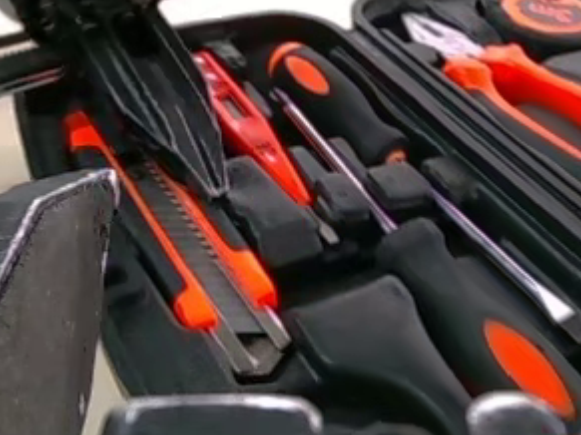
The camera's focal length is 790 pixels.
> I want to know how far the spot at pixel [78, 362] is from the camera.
about 3.4 inches
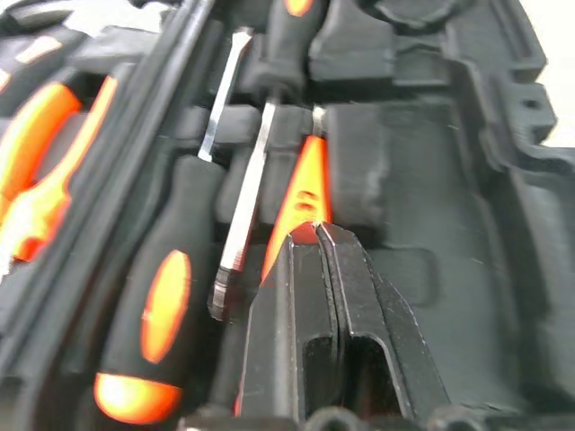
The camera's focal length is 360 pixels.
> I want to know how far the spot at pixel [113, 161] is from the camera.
about 4.7 inches
